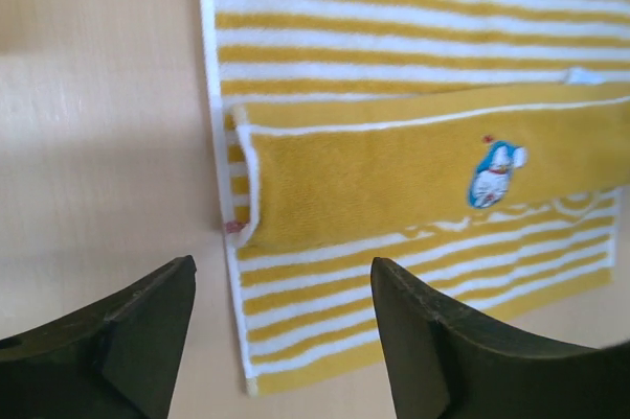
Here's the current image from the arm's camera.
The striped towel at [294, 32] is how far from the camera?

Its depth is about 22.1cm.

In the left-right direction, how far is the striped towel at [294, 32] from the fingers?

It's 0.4cm to the right.

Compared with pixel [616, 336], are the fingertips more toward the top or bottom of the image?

The fingertips are closer to the top edge than pixel [616, 336].

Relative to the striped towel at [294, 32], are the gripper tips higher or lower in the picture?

The gripper tips are lower in the picture.

